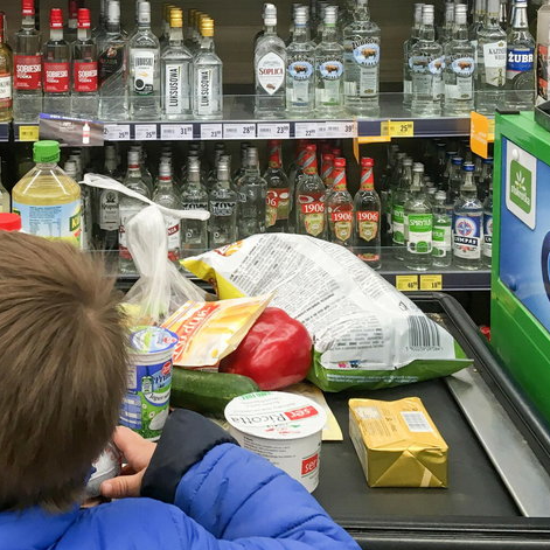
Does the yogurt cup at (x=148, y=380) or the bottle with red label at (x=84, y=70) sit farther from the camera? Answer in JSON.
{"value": "bottle with red label"}
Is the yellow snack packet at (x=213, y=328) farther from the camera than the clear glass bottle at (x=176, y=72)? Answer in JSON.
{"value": false}
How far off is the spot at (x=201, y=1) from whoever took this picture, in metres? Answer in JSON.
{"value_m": 4.384}
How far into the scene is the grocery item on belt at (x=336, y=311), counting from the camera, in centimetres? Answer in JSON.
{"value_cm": 224.3}
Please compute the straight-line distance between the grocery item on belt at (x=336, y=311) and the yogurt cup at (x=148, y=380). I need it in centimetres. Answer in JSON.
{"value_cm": 32.7}
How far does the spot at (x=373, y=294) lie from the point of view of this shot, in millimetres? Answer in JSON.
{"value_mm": 2272}
